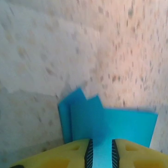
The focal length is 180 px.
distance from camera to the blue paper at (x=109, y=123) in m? 0.107
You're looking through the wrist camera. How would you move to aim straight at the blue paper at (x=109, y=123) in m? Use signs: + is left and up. [-0.004, 0.002]
